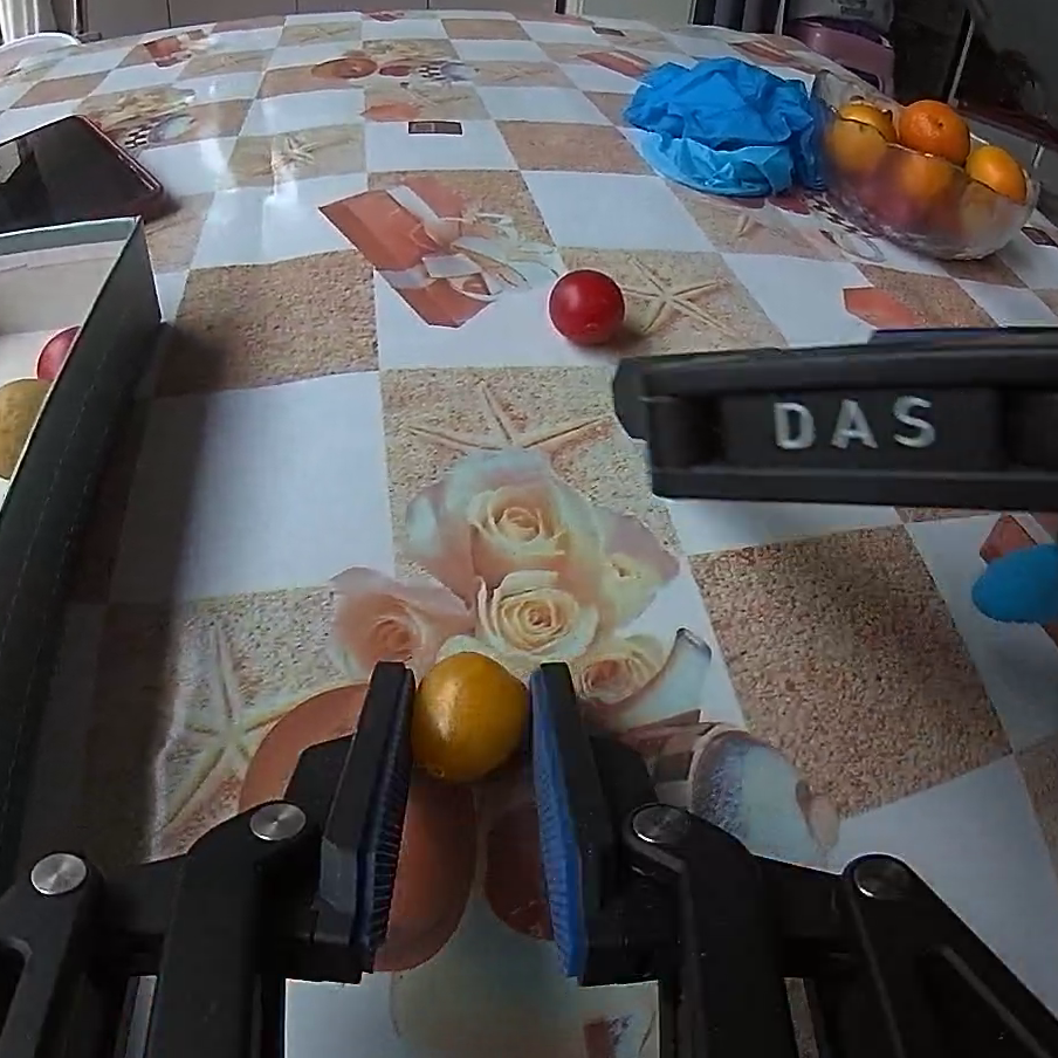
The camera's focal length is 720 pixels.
<question>If this photo were mirrored left-to-right, would the phone at (62, 176) appear on the left or right of the red fruit at (585, 307)?</question>
<answer>right</answer>
<question>Suppose a bug flipped the camera feed horizontally. Would the phone at (62, 176) then show up to the right or left of the red fruit at (585, 307)?</question>
<answer>right</answer>
<question>Comparing closeness to the camera, which of these claims is accurate: the phone at (62, 176) is nearer or the small yellow-orange fruit at (468, 714) is nearer?</question>
<answer>the small yellow-orange fruit is nearer</answer>
<question>Reading the picture as a north-up map, is the phone at (62, 176) further south than the small yellow-orange fruit at (468, 714)?</question>
<answer>no</answer>
